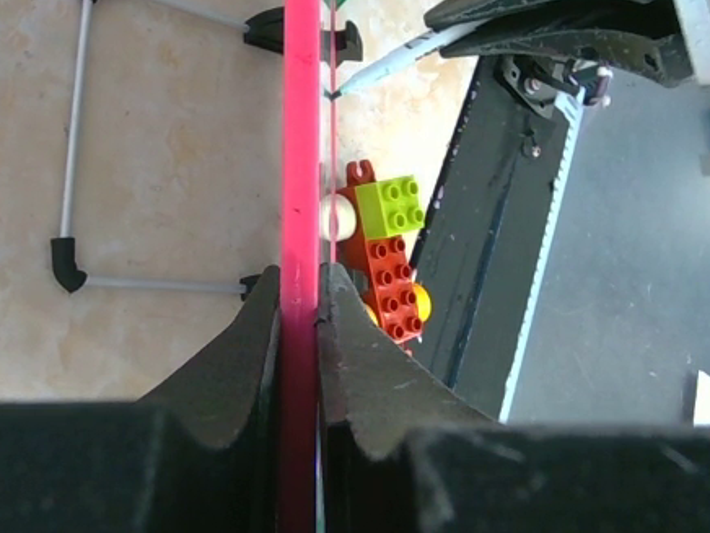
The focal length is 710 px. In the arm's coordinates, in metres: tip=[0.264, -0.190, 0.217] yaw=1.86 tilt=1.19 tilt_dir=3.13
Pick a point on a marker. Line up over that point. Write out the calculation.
Marker: pixel (427, 43)
Going straight down, the gripper lands at: (33, 315)
Offset right in the picture ≈ 0.141 m
Offset up in the picture ≈ 0.127 m
Picture right, in the arm's axes = (cos(yaw), sin(yaw)) = (cos(1.86), sin(1.86)) = (-0.285, 0.958)
Picture up, in the arm's axes = (-sin(yaw), cos(yaw)) = (-0.958, -0.285)
Move = offset right · picture right + offset up · picture up = 0.141 · (-0.285, 0.958) + 0.127 · (-0.958, -0.285) = (-0.162, 0.099) m
Goal = tip + move = (0.264, -0.190) + (-0.162, 0.099) = (0.102, -0.091) m
Distance to move = √((-0.162)² + 0.099²) = 0.190 m
Lined up already (within 0.02 m)? 0.190 ≥ 0.02, so no
